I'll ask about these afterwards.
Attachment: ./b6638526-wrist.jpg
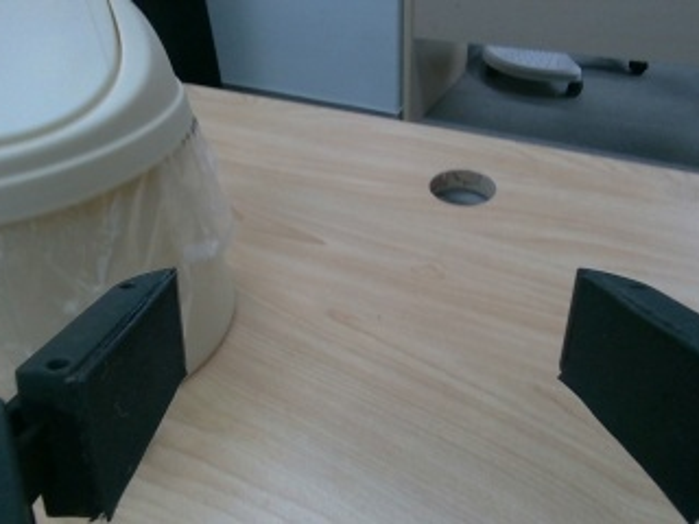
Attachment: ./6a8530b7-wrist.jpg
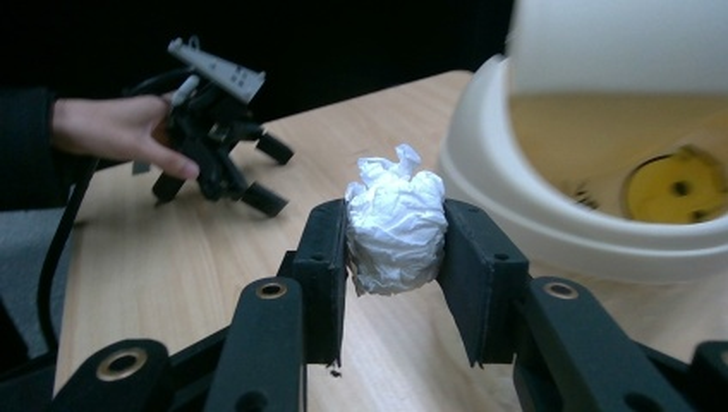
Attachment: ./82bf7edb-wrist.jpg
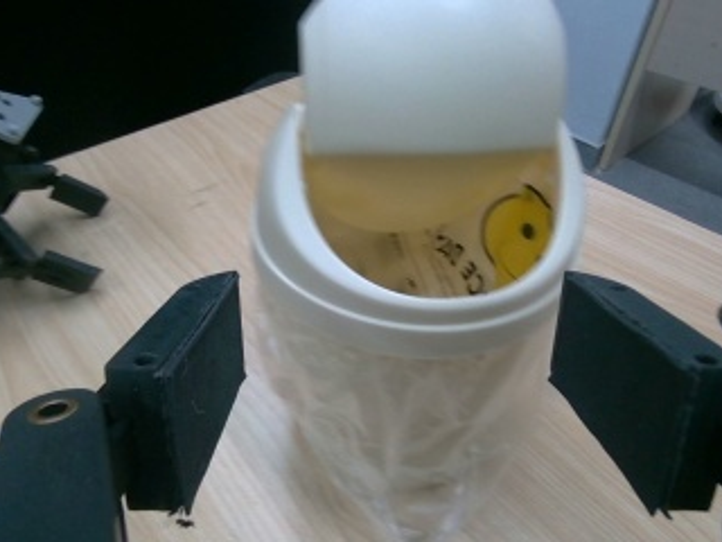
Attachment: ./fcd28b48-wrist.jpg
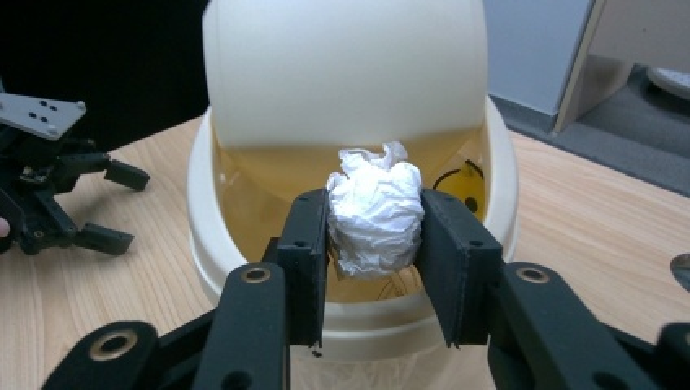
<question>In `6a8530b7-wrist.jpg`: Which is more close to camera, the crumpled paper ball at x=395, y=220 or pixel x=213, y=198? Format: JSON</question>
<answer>{"value": "crumpled paper ball at x=395, y=220"}</answer>
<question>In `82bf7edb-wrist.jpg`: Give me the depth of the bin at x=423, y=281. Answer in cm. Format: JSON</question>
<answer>{"value_cm": 30.4}</answer>
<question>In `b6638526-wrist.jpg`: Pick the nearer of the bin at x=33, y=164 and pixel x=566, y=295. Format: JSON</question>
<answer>{"value": "bin at x=33, y=164"}</answer>
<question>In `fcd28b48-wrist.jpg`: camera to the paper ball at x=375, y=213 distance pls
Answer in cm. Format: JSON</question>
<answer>{"value_cm": 9.1}</answer>
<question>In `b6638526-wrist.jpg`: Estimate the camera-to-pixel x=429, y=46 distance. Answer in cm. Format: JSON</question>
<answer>{"value_cm": 157.5}</answer>
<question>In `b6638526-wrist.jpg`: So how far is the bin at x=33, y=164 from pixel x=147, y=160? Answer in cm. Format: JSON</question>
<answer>{"value_cm": 3.8}</answer>
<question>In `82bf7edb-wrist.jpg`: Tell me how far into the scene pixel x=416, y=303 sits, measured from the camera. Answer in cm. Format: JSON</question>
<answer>{"value_cm": 15.7}</answer>
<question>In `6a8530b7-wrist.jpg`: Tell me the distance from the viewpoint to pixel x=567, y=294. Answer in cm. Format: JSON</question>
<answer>{"value_cm": 6.8}</answer>
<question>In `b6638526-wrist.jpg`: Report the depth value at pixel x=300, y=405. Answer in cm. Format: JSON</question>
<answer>{"value_cm": 23.7}</answer>
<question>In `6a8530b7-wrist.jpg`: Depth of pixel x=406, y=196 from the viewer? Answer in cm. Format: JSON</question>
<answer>{"value_cm": 9.3}</answer>
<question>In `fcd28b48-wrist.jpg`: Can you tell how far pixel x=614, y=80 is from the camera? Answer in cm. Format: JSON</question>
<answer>{"value_cm": 148.6}</answer>
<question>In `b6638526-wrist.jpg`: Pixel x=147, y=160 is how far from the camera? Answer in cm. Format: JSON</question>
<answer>{"value_cm": 17.5}</answer>
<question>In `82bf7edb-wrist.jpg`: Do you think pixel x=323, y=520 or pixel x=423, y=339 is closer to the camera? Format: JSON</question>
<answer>{"value": "pixel x=423, y=339"}</answer>
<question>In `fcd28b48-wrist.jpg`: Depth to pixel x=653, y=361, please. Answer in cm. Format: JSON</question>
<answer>{"value_cm": 5.7}</answer>
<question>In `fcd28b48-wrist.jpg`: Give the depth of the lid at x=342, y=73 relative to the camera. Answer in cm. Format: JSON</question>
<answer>{"value_cm": 10.1}</answer>
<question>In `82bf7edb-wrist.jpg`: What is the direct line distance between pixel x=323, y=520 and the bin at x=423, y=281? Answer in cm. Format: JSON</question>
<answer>{"value_cm": 14.4}</answer>
